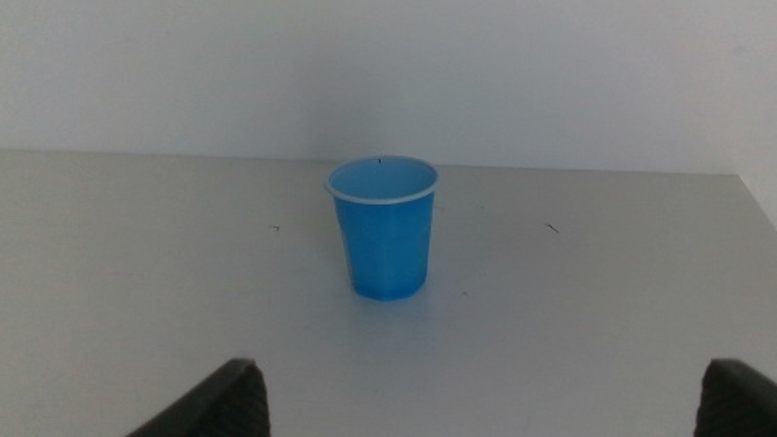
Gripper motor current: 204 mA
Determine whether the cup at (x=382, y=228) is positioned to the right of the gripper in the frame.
Nope
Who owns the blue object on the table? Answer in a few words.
Can't tell from the photo
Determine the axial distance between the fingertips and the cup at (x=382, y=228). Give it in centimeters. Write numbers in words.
Twenty-nine centimetres
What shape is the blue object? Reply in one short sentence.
It is round and open at the top, narrowing toward its base.
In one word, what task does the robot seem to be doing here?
Grasping
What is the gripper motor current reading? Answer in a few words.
204 mA
